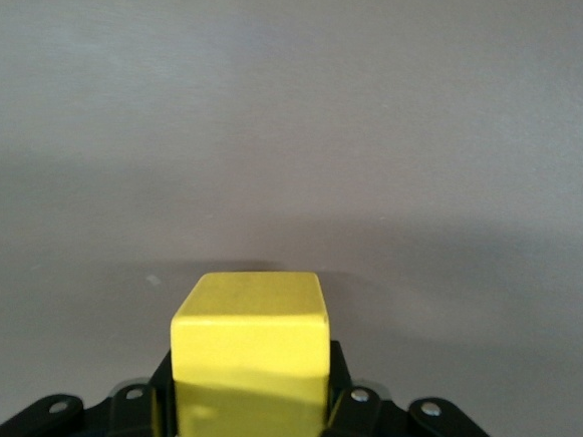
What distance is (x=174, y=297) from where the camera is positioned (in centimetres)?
19.7

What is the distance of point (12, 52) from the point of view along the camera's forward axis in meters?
0.178

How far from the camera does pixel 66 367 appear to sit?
0.205 metres

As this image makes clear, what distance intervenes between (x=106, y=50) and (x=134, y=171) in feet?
0.186

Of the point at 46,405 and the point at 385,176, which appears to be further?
the point at 385,176

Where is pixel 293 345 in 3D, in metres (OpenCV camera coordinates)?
(0.001, 0.040, 0.122)

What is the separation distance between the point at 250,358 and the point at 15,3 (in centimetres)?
18.9

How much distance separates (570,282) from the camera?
0.191m

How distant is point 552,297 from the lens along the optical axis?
0.193 meters

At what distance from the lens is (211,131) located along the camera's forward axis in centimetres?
18.2

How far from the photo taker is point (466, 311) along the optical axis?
0.639 ft

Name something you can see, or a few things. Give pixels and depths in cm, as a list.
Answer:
- block (250, 355): 12.2 cm

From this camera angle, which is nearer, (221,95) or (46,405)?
(46,405)

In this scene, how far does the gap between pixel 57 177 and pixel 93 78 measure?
0.169 ft

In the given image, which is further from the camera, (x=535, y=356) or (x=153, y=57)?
(x=535, y=356)

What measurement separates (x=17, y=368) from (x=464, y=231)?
24.5 cm

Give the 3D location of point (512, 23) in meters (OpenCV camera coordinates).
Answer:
(0.097, -0.086, 0.171)

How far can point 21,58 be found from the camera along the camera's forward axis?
17.8cm
